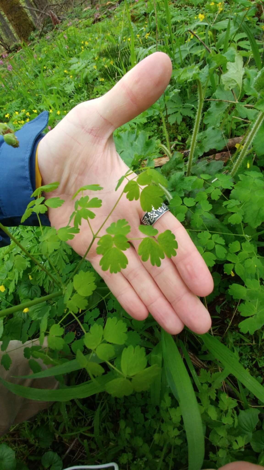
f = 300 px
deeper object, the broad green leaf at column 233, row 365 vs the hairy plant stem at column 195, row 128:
The hairy plant stem.
